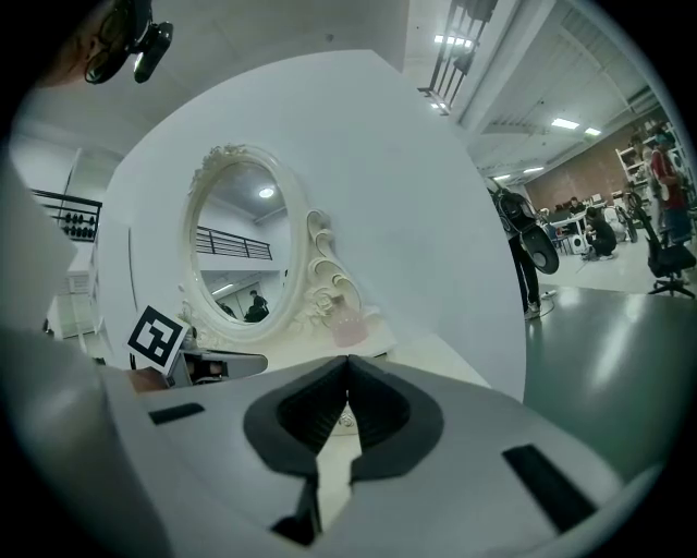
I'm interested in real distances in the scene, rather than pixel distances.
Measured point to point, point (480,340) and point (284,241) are 65cm apart.
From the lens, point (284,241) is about 45cm away.
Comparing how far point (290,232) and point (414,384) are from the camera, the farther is point (290,232).
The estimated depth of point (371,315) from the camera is 38cm.
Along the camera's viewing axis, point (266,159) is 41cm out.
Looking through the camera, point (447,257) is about 41cm away.
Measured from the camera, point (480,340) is 39cm away.
